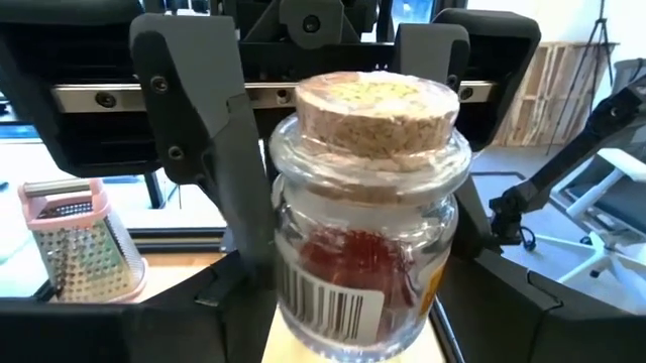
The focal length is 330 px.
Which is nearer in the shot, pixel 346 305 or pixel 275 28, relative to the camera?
pixel 346 305

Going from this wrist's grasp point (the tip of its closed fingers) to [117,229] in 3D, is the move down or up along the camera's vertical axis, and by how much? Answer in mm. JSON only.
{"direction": "down", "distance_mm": 63}

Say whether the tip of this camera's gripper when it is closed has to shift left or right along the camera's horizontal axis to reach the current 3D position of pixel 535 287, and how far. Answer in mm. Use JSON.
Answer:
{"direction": "right", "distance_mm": 33}

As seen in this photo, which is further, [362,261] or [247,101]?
[247,101]

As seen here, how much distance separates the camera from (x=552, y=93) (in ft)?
10.77

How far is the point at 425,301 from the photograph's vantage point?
0.07m

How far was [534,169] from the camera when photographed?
307.9cm

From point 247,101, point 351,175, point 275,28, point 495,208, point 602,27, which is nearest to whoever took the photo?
point 351,175

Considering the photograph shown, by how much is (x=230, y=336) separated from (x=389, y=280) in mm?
33

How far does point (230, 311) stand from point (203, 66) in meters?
0.07

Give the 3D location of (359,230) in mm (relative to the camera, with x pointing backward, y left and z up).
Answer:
(-62, -6, -9)

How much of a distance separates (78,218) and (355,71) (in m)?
0.59

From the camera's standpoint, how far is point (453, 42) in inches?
4.53

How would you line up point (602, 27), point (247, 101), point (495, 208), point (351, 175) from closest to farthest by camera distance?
point (351, 175) → point (247, 101) → point (495, 208) → point (602, 27)

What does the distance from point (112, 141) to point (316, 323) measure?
0.11 metres

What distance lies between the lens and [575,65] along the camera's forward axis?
3174mm

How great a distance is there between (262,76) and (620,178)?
2.00 m

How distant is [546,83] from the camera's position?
3.24 meters

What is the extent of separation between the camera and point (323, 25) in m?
0.13

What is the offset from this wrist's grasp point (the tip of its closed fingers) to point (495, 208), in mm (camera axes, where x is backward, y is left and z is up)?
(-662, -390, -37)

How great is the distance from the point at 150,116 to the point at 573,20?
13.563 ft

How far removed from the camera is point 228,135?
8.3 cm

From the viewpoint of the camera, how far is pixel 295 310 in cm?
7.6

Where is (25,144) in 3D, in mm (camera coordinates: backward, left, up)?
(-3109, 2890, 386)

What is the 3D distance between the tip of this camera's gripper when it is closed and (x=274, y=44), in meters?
0.08

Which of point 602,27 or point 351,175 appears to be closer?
point 351,175

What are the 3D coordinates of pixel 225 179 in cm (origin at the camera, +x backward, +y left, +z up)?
(-7.8, 2.4, 0.1)
